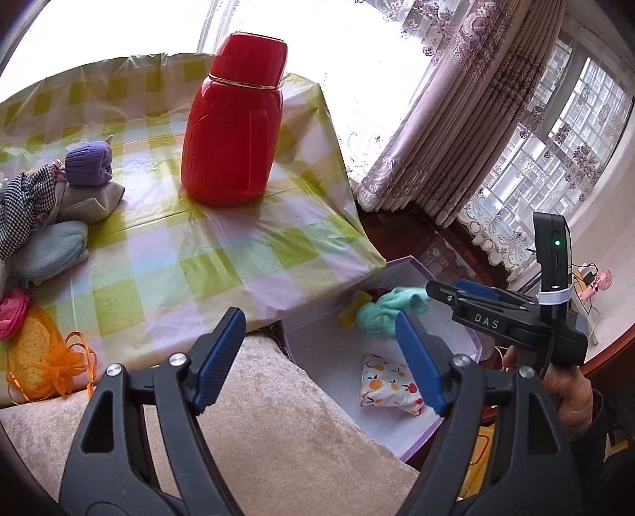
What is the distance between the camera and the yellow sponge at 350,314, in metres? Around 0.393 metres.
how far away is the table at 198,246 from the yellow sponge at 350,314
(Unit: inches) Around 10.1 inches.
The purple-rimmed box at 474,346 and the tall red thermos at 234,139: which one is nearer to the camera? The tall red thermos.
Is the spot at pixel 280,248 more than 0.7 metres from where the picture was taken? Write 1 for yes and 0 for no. 0
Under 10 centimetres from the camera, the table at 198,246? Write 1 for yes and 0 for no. 0
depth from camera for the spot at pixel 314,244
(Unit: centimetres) Around 33.7 centimetres.
